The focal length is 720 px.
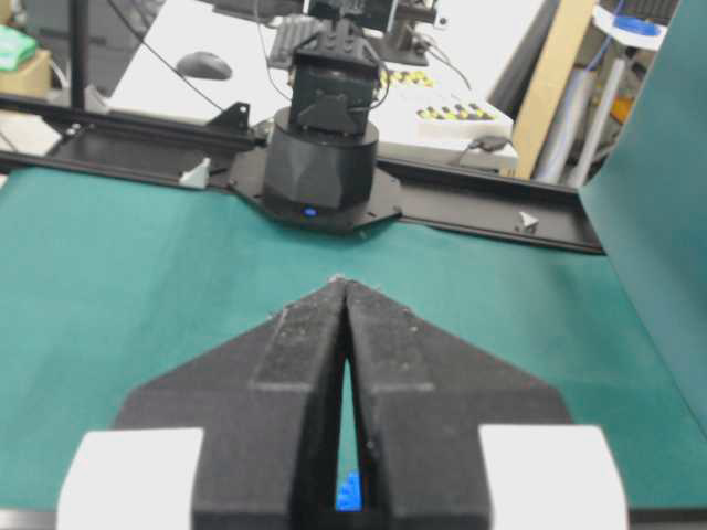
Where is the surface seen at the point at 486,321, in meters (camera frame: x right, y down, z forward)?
(0.132, 0.044, 0.687)

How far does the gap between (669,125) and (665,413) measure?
276 millimetres

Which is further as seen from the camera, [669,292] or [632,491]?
[669,292]

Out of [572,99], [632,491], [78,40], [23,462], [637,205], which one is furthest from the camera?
[572,99]

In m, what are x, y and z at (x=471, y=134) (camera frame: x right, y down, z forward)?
(0.199, -0.231, 1.172)

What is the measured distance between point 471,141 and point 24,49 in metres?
1.62

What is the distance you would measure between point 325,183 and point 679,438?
0.41 m

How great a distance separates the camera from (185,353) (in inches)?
22.07

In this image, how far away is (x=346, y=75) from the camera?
70.1cm

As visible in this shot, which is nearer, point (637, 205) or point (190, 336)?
point (190, 336)

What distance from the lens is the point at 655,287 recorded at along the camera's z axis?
71.3 cm

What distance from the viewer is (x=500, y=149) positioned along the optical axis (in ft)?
3.81

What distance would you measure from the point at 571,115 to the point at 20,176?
6.575ft

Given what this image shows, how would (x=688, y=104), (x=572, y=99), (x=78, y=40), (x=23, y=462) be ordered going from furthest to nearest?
(x=572, y=99)
(x=78, y=40)
(x=688, y=104)
(x=23, y=462)

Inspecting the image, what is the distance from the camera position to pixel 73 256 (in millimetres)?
643

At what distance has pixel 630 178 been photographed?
0.77m

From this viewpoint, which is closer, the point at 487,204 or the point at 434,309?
the point at 434,309

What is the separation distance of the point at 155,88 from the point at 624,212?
2.222 ft

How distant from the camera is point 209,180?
32.36 inches

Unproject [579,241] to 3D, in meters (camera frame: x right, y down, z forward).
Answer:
(0.282, -0.042, 0.878)

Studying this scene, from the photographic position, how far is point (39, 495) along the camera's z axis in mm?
429

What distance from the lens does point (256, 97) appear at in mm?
1095
